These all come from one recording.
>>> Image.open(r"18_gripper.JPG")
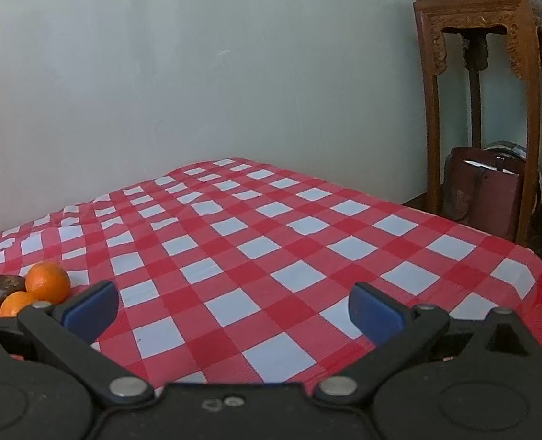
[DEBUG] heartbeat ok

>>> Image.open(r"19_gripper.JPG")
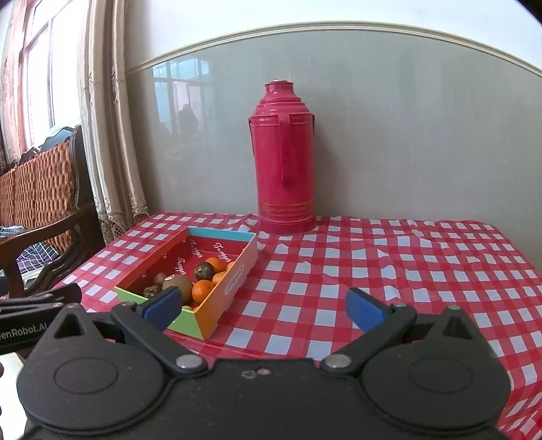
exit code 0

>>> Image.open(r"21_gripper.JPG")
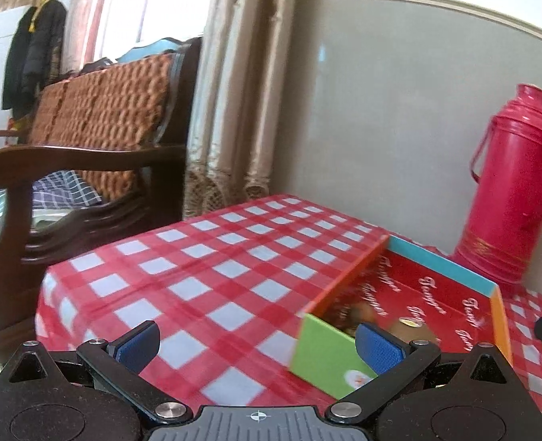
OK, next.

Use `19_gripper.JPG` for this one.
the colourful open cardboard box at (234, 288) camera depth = 416 mm
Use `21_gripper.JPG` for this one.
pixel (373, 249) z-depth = 317 mm
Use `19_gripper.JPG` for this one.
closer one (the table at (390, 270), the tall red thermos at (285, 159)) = the table
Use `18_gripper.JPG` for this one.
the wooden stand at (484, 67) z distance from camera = 854 mm
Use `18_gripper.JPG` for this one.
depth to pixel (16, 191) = 485 mm
